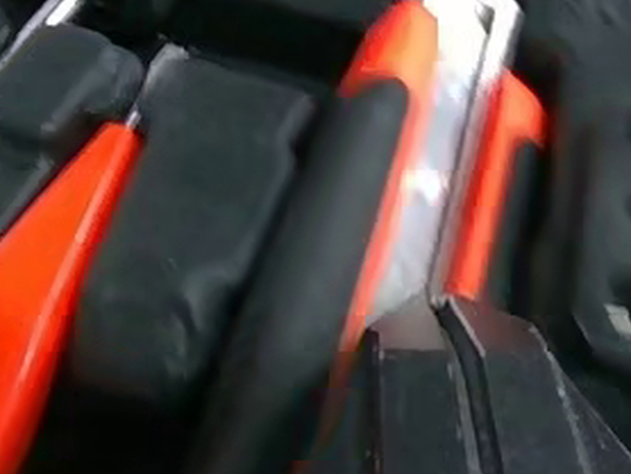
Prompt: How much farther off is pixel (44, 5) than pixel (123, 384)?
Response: 0.042 meters, approximately.

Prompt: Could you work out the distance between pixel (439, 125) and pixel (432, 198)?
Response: approx 0.012 meters

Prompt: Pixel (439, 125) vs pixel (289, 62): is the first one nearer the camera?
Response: yes

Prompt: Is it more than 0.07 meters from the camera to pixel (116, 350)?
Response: yes

